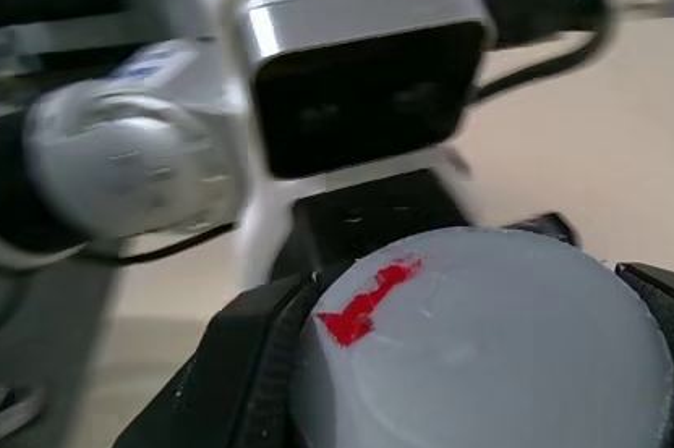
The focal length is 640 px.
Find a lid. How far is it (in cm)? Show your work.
Location: (480, 397)
Edges: (297, 423), (673, 423)
Span in the image = 673 − 297 = 376 px
Actual span ≈ 4.2 cm
Distance from the camera = focal length × actual span / span in the image = 640 × 4.2 / 376 = 7.1 cm
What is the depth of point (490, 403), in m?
0.071
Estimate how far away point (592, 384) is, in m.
0.072
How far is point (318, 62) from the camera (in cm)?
10.2
